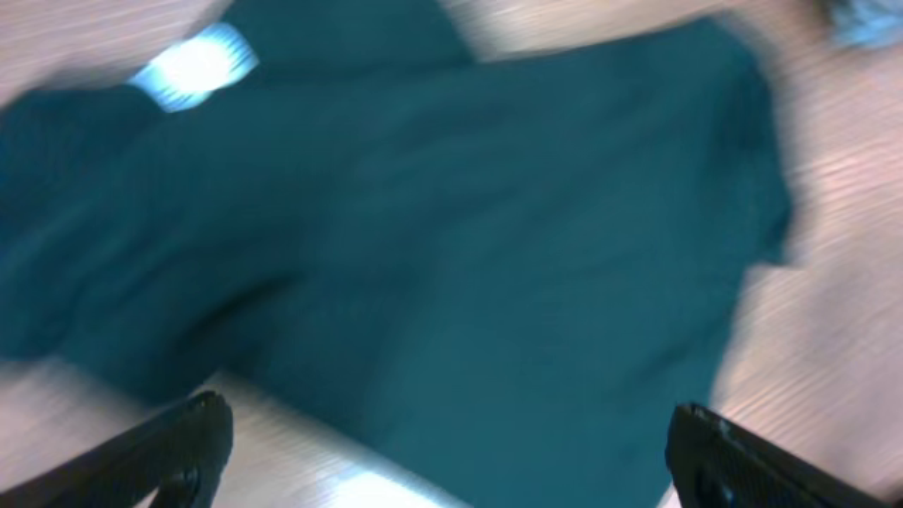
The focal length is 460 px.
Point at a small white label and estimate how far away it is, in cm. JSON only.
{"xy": [205, 64], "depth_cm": 28.0}
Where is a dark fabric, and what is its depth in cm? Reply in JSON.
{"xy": [443, 239], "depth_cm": 32.8}
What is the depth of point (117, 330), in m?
0.280
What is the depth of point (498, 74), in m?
0.325
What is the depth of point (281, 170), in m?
0.290
